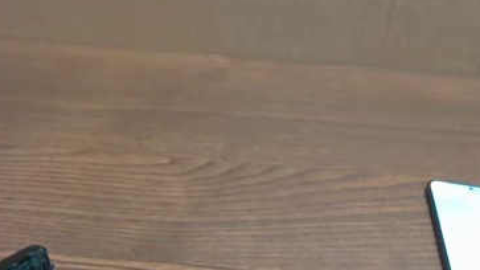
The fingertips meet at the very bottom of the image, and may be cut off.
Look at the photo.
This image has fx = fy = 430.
lateral delta fingertips to the phone
right by 0.177 metres

Distance of the phone from the lens?
0.357 metres

